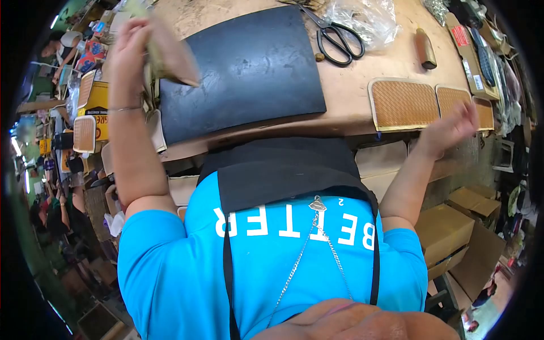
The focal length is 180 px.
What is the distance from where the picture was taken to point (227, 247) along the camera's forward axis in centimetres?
16.7

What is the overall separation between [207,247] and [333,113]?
0.334 metres

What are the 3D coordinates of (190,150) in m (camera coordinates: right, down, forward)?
(-0.239, -0.048, 0.442)

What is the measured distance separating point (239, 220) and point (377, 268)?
0.182 meters

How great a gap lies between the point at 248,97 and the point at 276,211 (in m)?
0.257

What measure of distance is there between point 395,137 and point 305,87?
1.419 ft

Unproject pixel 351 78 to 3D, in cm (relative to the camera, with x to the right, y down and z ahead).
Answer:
(16.8, -20.0, 32.7)

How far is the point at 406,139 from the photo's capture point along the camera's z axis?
0.515 m

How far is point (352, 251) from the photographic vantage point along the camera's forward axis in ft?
0.627

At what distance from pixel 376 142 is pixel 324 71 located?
35.3 cm

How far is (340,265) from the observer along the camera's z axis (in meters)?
0.179

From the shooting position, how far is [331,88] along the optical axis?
1.108ft

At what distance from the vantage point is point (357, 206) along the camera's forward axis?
0.223 m

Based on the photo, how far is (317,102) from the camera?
0.332 metres

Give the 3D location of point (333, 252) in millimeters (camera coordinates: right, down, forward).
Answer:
(71, 105, 191)

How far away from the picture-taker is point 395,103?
1.043ft

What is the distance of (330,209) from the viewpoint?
0.710ft

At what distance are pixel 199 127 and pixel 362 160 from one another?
51.3 centimetres
